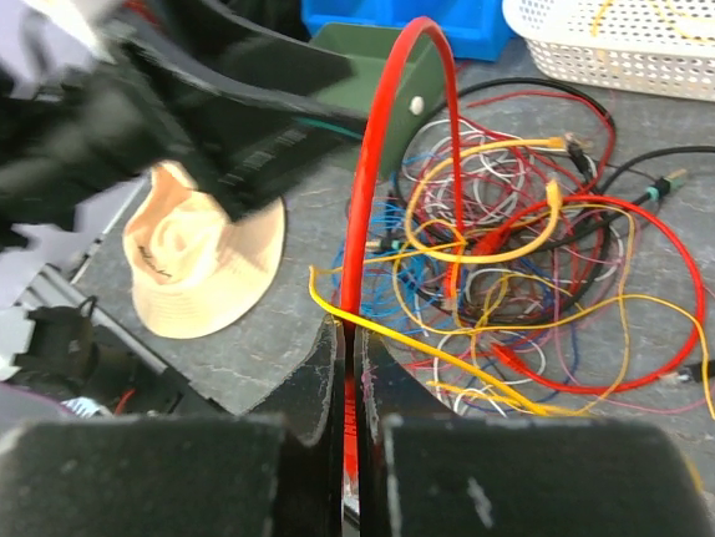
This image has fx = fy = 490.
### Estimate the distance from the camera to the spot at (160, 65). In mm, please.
196 millimeters

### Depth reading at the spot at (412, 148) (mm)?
589 millimeters

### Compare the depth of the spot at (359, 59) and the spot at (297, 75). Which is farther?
the spot at (359, 59)

